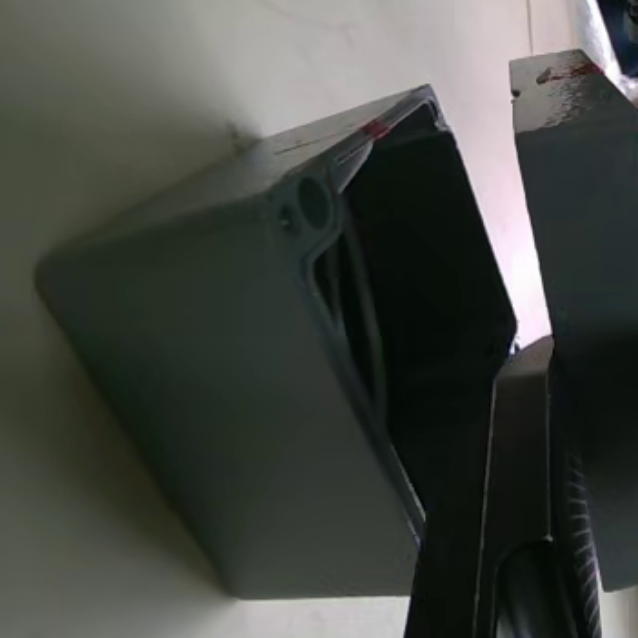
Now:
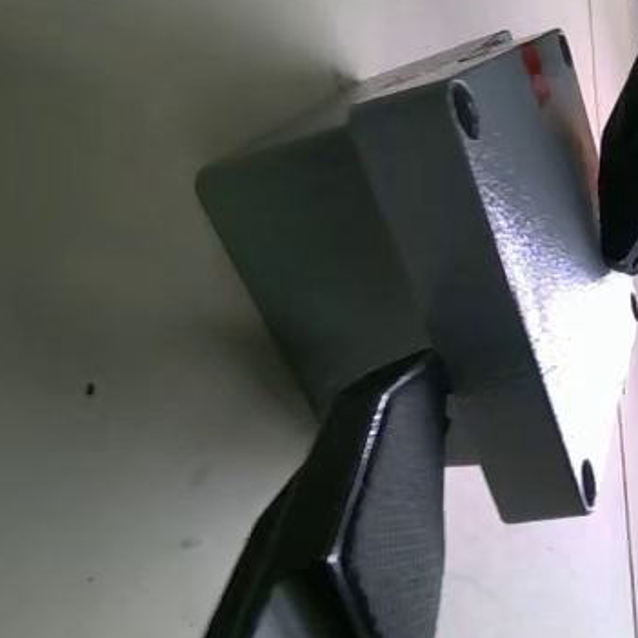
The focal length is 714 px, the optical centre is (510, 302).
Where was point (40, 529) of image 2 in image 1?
out of view
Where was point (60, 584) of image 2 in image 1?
out of view
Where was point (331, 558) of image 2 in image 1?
on the gripper
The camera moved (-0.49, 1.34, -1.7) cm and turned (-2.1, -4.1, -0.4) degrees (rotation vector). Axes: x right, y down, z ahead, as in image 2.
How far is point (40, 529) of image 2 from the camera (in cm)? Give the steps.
Match in image 1: out of view, so can't triangulate
Depth by eye ~ 8.7 cm
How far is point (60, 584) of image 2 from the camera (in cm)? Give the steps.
Match in image 1: out of view, so can't triangulate
Depth by eye ~ 8.8 cm
